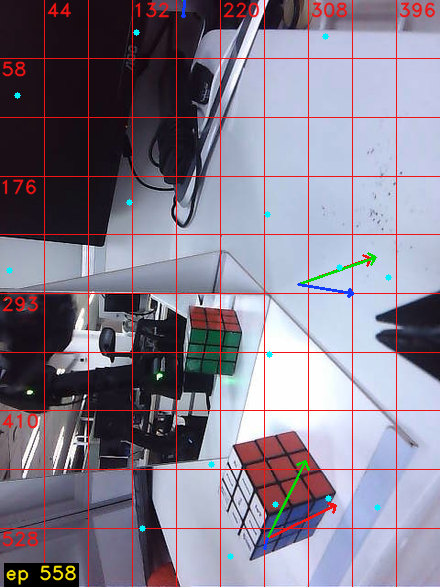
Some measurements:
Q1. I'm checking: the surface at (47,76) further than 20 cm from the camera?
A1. Yes

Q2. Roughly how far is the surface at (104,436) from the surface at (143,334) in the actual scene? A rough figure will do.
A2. Approximately 10 cm

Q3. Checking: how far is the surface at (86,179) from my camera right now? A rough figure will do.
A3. Approximately 51 cm

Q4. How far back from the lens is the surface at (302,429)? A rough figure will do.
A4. Approximately 33 cm

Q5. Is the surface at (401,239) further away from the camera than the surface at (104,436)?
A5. No

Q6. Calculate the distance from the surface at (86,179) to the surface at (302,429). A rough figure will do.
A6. Approximately 38 cm

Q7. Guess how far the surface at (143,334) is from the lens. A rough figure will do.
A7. Approximately 36 cm

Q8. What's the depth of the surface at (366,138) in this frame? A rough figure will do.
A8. Approximately 26 cm

